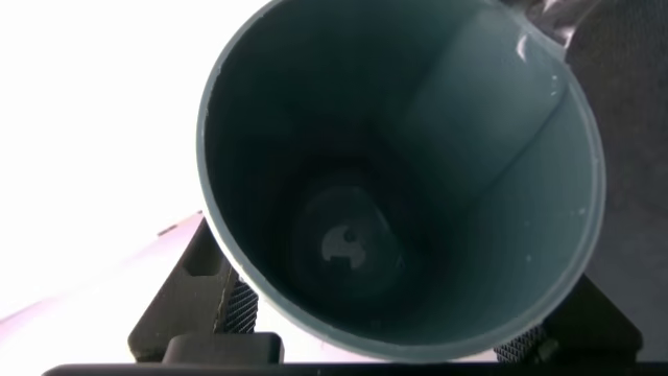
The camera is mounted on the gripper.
Query: Estimate the distance between the camera and the spot at pixel (648, 252). Give it in inches. Digits only.
Result: 9.4
Query: Could you estimate how much farther the spot at pixel (595, 24) is from the camera than the spot at pixel (549, 214)? Give it in inches. Digits only.
Result: 5.1
Query: Has the spot at pixel (513, 135) got more than 2in of space between it and the camera? True or false?
Result: True.
Query: I'm trying to tell which is farther from the camera, the spot at pixel (622, 54) or the spot at pixel (185, 273).
Result: spot at pixel (622, 54)
Query: I'd like the distance from the camera to the spot at pixel (172, 308). Give it in inches. Digits only.
Result: 2.9
